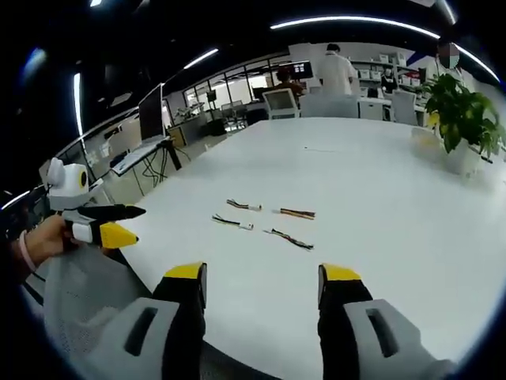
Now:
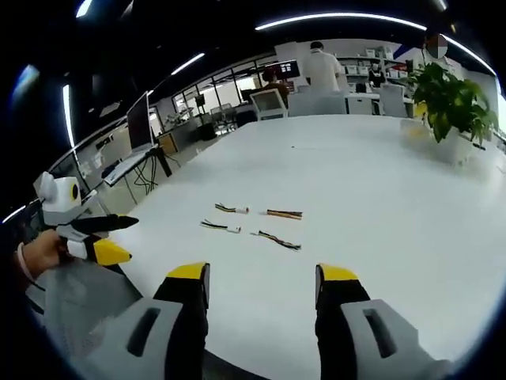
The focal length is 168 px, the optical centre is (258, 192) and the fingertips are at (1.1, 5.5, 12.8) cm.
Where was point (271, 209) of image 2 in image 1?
[284, 208]
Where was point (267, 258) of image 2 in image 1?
[279, 256]
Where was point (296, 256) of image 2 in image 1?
[307, 255]
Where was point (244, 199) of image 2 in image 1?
[256, 196]
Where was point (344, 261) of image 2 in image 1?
[350, 261]
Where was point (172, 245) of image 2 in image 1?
[181, 238]
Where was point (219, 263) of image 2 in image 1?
[229, 259]
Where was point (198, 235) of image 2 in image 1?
[208, 230]
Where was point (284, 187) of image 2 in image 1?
[296, 186]
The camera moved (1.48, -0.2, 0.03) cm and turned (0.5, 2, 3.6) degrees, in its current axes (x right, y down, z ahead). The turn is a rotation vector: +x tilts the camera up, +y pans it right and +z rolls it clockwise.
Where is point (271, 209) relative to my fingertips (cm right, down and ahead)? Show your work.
Same point in image 1: (284, 208)
Lens distortion: small
Without the rotation = (284, 208) rotated by (-0.5, -2, -3.6) degrees = (279, 208)
Parallax in x = 279 − 271 = 8 px, too small to triangulate
Depth by eye ≈ 32.6 cm
Right of the camera = (x − centre x) × depth ÷ focal length = (271 − 258) × 32.6 ÷ 168 = 2.5 cm
Down from the camera = (y − centre y) × depth ÷ focal length = (209 − 192) × 32.6 ÷ 168 = 3.3 cm
From the fingertips = (right, down, depth) − fingertips = (2.5, 3.3, 32.6) − (1.1, 5.5, 12.8) = (1.4, -2.2, 19.8) cm
Would the fingertips close on that exact spot? no
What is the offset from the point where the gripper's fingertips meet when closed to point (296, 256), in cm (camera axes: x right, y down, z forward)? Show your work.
Same point in image 1: (307, 255)
Lens distortion: small
Without the rotation = (307, 255) rotated by (-0.5, -2, -3.6) degrees = (305, 253)
Parallax in x = 305 − 296 = 9 px, too small to triangulate
Depth by eye ≈ 22.6 cm
Right of the camera ≈ 5.4 cm
Down from the camera ≈ 9.2 cm
From the fingertips = (right, down, depth) − fingertips = (5.4, 9.2, 22.6) − (1.1, 5.5, 12.8) = (4.3, 3.7, 9.8) cm
Would the fingertips close on that exact spot? no
